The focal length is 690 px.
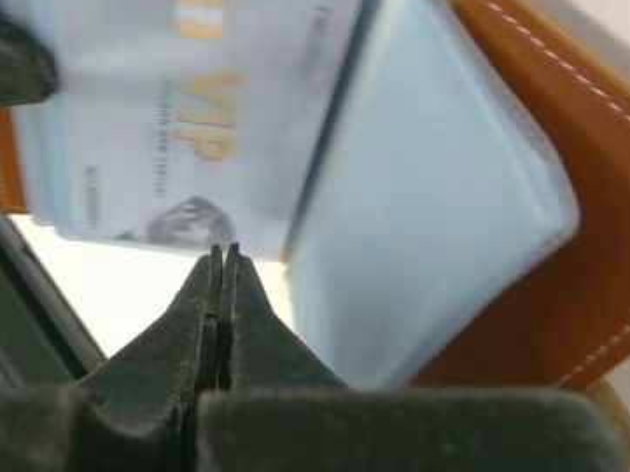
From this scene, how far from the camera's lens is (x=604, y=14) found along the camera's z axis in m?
0.127

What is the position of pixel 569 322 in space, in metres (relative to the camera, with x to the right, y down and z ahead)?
(0.042, 0.014, 0.118)

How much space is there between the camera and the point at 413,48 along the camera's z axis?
11.6 centimetres

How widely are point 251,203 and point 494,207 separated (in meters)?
0.070

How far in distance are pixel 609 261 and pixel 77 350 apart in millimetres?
232

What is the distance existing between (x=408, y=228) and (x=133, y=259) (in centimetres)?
14.2

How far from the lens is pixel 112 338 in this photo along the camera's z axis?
26.2cm

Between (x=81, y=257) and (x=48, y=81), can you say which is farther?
(x=81, y=257)

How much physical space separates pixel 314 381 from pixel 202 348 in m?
0.019

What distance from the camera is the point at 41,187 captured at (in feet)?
0.519

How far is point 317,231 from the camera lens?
15.8 centimetres

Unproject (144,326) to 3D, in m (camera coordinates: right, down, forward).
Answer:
(-0.062, 0.032, 0.247)

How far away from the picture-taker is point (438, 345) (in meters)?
0.123

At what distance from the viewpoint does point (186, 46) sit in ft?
0.410

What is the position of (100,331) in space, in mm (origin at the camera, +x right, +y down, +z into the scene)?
(-84, 37, 266)

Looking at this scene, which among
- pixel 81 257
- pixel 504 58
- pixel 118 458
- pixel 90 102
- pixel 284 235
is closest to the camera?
pixel 118 458

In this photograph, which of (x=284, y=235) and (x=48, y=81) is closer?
(x=48, y=81)

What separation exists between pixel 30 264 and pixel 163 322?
0.705 ft

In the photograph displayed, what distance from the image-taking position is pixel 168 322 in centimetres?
10.5

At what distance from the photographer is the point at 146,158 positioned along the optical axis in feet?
0.487

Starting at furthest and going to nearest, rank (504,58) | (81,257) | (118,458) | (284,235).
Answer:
1. (81,257)
2. (284,235)
3. (504,58)
4. (118,458)

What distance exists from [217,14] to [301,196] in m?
0.053

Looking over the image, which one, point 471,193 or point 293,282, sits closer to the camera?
point 471,193
